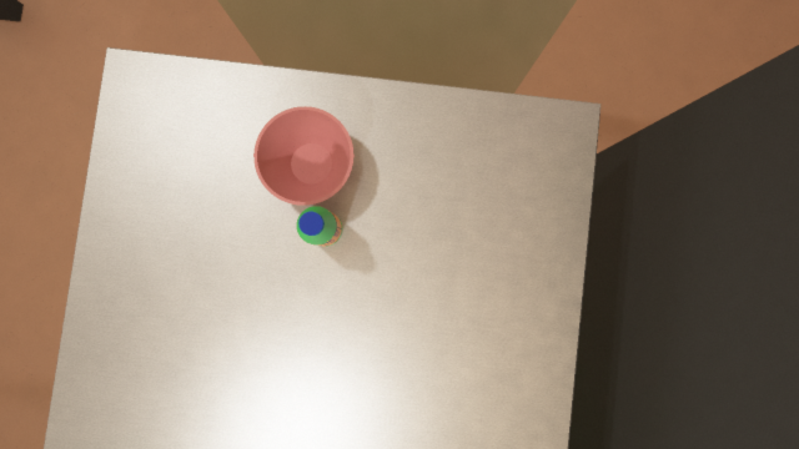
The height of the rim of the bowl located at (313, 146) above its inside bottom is 2.4 inches.
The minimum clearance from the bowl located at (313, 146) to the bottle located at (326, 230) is 0.2 inches.
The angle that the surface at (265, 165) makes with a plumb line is 24°.
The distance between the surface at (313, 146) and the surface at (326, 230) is 6.6 inches.
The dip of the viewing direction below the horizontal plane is 86°.
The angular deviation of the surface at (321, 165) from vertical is 90°.
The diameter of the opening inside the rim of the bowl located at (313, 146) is 5.0 inches.
